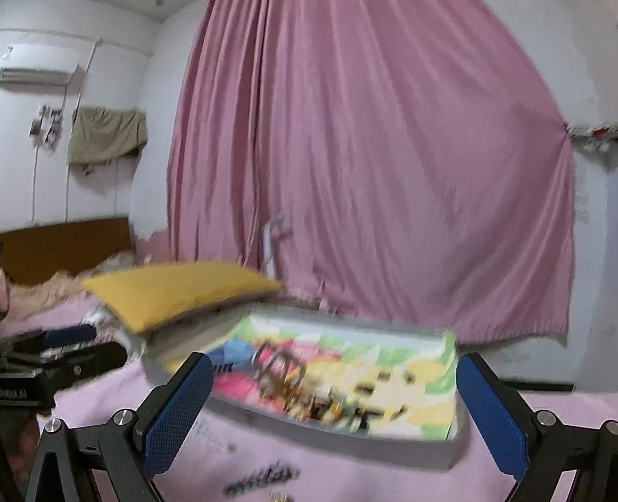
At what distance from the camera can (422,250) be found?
1.232 meters

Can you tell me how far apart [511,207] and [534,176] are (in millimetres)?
189

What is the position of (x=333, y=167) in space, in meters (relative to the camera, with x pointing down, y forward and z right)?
(-0.421, 1.407, 0.115)

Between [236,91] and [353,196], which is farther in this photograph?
[236,91]

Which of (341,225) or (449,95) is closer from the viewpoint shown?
(449,95)

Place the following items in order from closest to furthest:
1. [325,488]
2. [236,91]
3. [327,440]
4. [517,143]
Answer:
[325,488] → [327,440] → [517,143] → [236,91]

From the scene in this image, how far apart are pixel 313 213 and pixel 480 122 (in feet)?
3.059

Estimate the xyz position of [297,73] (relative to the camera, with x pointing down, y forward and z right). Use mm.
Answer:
(-1006, 1423, -82)

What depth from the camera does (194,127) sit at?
1771mm

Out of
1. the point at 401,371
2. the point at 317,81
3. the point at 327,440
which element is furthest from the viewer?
the point at 317,81

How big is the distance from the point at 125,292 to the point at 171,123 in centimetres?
193.8

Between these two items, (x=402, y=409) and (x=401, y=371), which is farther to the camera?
(x=401, y=371)

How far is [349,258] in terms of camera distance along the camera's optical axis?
1437 millimetres

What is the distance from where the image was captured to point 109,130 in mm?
1968

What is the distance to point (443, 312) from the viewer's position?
4.020 feet

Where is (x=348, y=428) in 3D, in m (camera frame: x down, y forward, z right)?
(0.162, 0.228, 0.034)

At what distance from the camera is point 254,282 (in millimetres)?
963

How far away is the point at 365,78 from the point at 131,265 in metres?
2.177

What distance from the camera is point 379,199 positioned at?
4.310 ft

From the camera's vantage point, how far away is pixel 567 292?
90.9 cm

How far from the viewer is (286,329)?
473 millimetres

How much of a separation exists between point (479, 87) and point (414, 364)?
1.274m

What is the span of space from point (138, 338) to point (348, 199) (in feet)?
3.627
